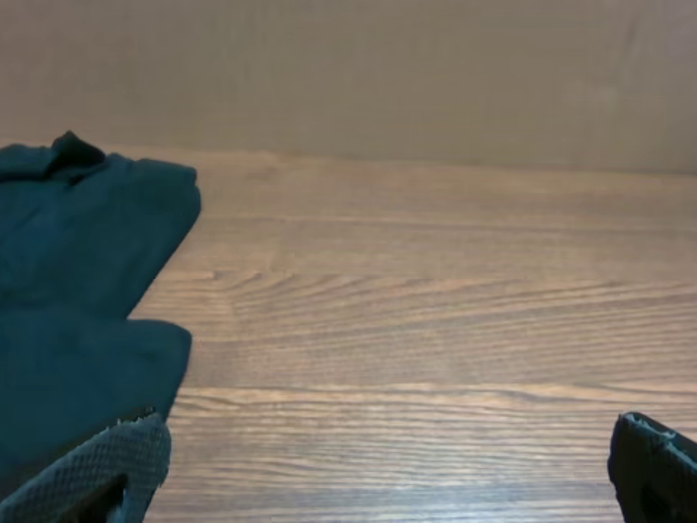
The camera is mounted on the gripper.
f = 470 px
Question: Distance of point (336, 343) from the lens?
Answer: ~35 cm

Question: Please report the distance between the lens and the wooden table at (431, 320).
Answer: ~37 cm

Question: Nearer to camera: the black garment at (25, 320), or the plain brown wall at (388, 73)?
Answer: the black garment

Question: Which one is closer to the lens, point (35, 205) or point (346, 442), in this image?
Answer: point (346, 442)

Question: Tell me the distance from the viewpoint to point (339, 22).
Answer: ~51 cm

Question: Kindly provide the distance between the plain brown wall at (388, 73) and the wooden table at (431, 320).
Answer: ~31 cm

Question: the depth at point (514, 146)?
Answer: ~60 cm

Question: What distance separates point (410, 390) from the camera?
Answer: ~31 cm

